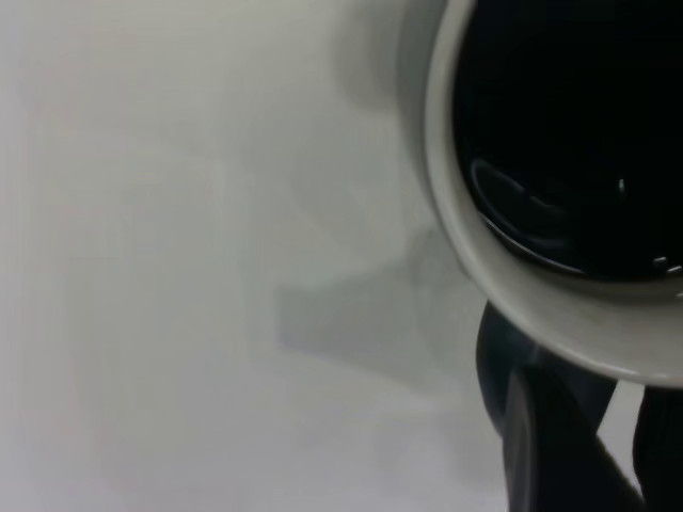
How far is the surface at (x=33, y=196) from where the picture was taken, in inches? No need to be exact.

9in.

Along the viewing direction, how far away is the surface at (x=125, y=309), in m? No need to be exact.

0.23m.

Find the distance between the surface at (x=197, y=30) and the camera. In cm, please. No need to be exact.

19cm.

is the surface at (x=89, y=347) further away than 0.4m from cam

No.

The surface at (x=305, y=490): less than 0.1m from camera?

No.

